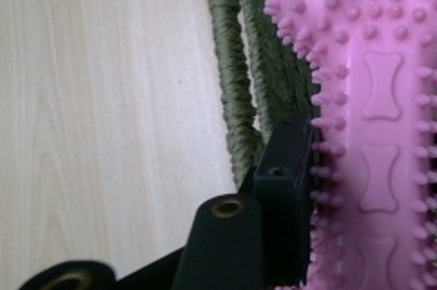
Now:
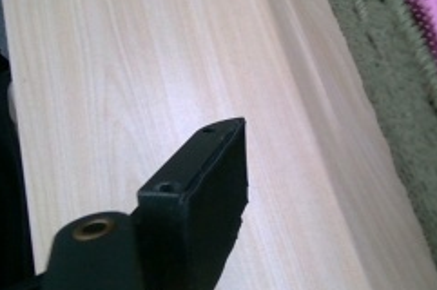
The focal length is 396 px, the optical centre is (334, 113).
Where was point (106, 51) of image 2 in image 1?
[41, 73]
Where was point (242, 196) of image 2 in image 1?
on the gripper
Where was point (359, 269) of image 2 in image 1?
out of view
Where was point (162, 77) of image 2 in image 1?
[93, 113]
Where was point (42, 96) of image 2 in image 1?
out of view
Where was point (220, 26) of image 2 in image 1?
[158, 63]
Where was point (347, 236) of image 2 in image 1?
out of view
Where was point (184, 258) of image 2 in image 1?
on the gripper
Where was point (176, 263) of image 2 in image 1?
on the gripper
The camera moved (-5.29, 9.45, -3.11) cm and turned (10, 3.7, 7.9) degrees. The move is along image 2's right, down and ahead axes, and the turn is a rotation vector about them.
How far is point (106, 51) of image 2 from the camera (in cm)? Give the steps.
Match in image 1: (41, 73)
Lens distortion: small
Corrected for the turn = (41, 73) rotated by (-10, -3.7, -7.9) degrees = (-1, 187)
Disparity in y = 187 - 51 = 136 px
Pixels from centre = 187 - 113 = 74 px
Depth = (focal length * move down - pixels from centre * move ahead) / disparity = (396 * 9.45 - 74 * (-3.11)) / 136 = (3742.2 - (-230.14)) / 136 = 3972.34 / 136 = 29.2 cm
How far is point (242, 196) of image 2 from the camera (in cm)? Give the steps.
Match in image 1: it moves with the camera, so can't triangulate
Depth: about 9.5 cm
